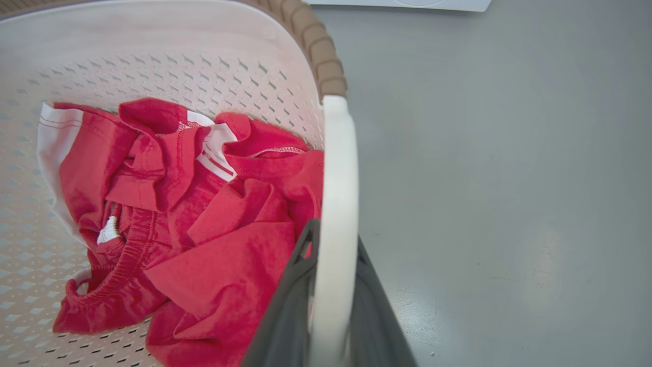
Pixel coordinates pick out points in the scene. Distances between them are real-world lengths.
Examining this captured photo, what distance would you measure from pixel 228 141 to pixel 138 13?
0.284 feet

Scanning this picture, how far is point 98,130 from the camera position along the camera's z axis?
6.98 inches

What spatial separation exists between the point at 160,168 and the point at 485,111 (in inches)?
10.29

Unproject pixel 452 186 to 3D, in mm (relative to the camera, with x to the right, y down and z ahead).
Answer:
(101, -14, 198)

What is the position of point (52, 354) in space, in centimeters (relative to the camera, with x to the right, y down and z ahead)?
(-17.6, 9.7, 14.9)

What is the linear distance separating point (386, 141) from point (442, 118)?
0.159ft

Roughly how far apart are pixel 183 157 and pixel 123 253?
0.271ft

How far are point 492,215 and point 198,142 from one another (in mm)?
235

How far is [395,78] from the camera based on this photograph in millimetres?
216

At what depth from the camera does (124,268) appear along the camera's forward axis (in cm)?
17.8

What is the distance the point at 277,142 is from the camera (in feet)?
0.62

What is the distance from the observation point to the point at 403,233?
20.8 cm

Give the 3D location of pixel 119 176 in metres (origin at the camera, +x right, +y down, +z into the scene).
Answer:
(-0.161, -0.021, 0.191)

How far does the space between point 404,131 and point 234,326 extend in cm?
19.8

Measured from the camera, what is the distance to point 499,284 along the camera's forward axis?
0.19m

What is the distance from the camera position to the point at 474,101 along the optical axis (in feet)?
0.66

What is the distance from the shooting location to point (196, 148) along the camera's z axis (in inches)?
7.48

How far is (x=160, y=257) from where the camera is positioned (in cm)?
18.8
